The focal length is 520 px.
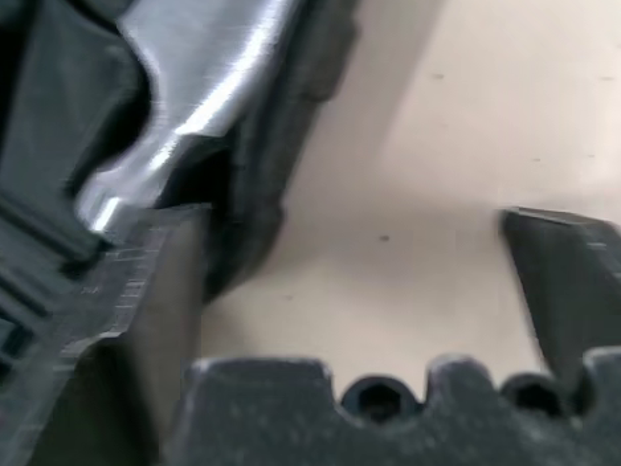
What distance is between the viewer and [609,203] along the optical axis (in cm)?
9.7

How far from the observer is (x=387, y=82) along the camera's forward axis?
109 mm

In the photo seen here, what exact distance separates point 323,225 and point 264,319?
0.027 m

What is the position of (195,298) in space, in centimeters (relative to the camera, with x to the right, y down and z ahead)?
(-2.1, 1.2, 9.7)

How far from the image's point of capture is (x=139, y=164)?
0.109 metres

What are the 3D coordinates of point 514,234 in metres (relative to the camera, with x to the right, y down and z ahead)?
(0.040, 0.000, 0.102)

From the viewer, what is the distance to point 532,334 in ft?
0.338

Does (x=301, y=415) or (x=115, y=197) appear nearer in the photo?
(x=301, y=415)

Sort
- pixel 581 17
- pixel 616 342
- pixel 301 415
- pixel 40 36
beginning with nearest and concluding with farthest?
pixel 301 415, pixel 616 342, pixel 581 17, pixel 40 36

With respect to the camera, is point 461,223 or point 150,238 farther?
point 461,223

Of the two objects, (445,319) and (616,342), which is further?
(445,319)

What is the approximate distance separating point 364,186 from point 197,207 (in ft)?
0.116

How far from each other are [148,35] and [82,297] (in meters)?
0.060

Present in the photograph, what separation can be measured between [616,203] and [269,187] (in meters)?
0.068

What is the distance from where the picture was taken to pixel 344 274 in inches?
4.61

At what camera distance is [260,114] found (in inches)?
4.08

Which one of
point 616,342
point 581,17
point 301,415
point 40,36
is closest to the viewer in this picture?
point 301,415

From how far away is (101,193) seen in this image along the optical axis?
4.49 inches

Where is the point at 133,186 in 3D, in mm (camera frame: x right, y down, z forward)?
(-37, -10, 110)

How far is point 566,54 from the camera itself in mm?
97

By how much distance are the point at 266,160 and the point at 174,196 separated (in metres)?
0.021

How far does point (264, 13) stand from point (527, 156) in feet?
0.189

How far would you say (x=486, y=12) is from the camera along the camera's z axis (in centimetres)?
10.1
